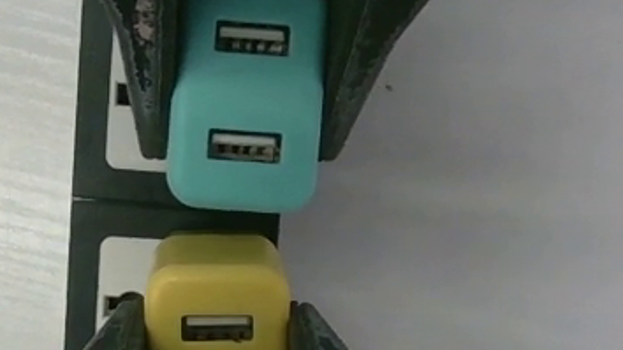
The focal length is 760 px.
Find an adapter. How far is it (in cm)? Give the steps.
Location: (249, 88)
Endpoints: (177, 86), (323, 98)
Apparent size = √((323 - 177)² + (98 - 86)²) = 146 px
True size ≈ 2.4 cm
Depth = focal length · true size / apparent size = 760 · 2.4 / 146 = 12.5 cm
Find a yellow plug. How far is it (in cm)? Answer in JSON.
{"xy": [217, 298], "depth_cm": 13.3}
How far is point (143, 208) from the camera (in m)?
0.17
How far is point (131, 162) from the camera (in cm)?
17.3
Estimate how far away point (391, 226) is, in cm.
20.9
